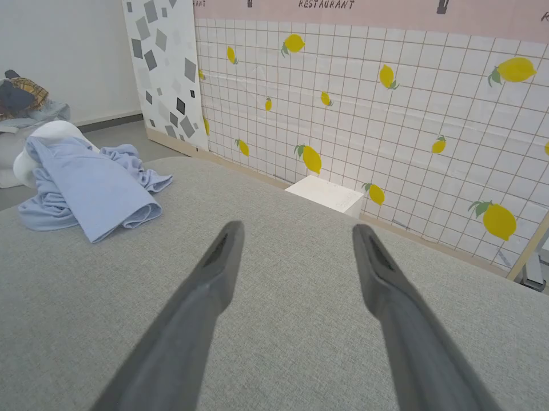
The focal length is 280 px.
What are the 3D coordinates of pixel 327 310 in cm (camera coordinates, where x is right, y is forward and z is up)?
(5.2, 26.9, -10.2)

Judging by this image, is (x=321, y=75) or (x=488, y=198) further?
(x=321, y=75)

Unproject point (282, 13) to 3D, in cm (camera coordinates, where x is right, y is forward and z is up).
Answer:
(2.5, 86.7, 60.1)

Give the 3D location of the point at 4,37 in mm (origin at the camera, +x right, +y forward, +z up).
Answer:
(-1359, 1386, 850)

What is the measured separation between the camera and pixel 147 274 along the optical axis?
12.01 inches

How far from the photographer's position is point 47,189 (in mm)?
379

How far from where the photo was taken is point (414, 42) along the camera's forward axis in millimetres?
683

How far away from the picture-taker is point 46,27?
4.915ft

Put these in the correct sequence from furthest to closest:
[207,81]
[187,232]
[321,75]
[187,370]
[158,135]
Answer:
[158,135]
[207,81]
[321,75]
[187,232]
[187,370]

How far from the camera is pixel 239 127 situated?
3.908ft

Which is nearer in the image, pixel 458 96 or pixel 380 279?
pixel 380 279

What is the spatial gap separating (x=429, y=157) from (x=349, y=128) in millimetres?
255

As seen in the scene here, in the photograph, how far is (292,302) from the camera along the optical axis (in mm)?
276

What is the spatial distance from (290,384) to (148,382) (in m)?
0.19

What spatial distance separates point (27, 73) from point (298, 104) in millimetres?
1560

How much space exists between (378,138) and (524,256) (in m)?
0.52

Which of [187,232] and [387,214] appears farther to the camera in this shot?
[387,214]

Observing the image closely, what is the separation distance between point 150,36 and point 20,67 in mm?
801

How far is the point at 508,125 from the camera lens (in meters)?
0.63

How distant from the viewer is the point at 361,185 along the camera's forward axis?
3.098ft

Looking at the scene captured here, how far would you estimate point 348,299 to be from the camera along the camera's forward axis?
0.28 meters

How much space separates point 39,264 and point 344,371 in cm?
34.0

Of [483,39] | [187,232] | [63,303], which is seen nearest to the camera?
[63,303]
